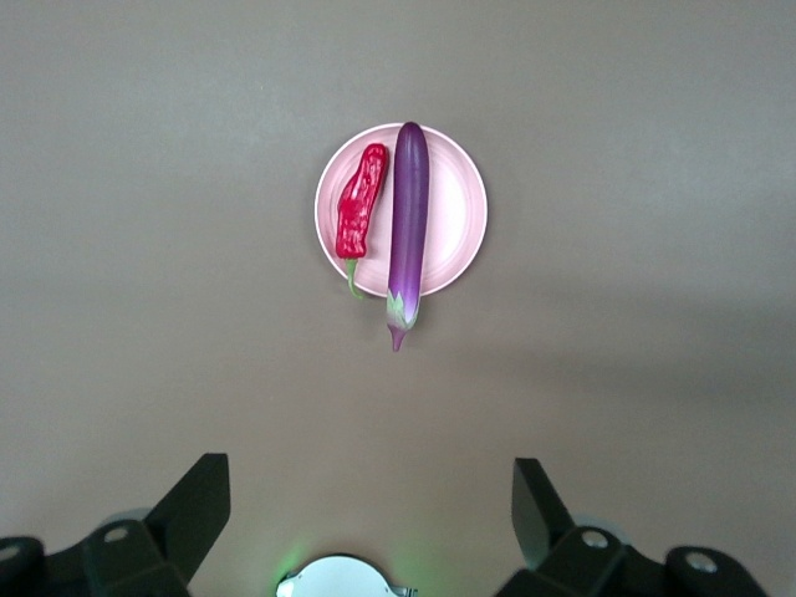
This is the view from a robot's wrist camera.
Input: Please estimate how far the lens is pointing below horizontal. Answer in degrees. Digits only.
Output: 78
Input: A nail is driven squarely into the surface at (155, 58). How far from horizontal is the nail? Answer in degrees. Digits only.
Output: 90
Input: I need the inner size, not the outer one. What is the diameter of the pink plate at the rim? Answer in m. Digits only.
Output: 0.186
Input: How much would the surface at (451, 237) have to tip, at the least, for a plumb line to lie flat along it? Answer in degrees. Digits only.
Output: 84
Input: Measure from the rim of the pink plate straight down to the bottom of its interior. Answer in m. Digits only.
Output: 0.018
